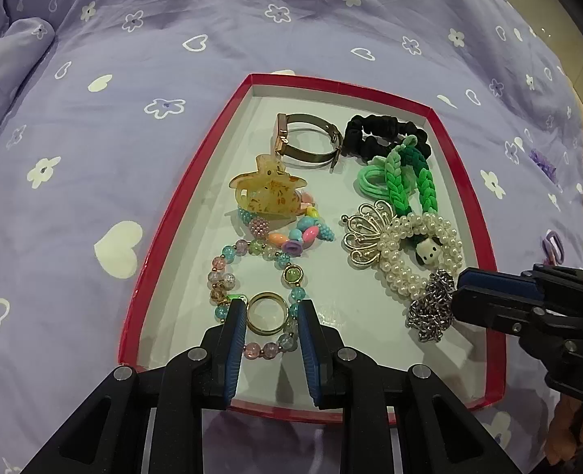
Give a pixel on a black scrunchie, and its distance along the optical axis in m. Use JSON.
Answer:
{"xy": [380, 133], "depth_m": 0.205}

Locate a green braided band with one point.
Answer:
[398, 176]

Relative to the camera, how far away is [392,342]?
0.13m

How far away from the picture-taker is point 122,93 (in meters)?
0.20

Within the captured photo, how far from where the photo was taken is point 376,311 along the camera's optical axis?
138 millimetres

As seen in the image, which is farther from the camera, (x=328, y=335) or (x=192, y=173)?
(x=192, y=173)

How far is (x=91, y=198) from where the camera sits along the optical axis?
0.14m

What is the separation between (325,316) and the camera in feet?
0.44

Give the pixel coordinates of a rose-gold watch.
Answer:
[307,145]

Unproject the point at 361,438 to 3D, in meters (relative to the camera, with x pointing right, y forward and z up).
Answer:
(0.018, 0.045, -0.049)

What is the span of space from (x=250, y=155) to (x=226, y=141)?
25 millimetres

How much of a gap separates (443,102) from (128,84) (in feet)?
1.38

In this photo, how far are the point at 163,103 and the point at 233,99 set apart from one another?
7.5 cm

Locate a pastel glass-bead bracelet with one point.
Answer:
(222,279)

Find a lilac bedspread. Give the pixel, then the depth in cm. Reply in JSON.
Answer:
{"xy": [80, 147], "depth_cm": 16.4}

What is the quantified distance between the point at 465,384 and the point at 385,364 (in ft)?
0.22

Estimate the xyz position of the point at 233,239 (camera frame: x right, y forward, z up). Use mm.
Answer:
(-36, 152, -1)

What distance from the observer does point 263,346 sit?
0.400 ft

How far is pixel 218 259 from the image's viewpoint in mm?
139

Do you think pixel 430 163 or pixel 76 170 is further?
pixel 430 163

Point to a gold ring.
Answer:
[267,319]

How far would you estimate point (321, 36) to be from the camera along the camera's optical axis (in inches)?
11.32
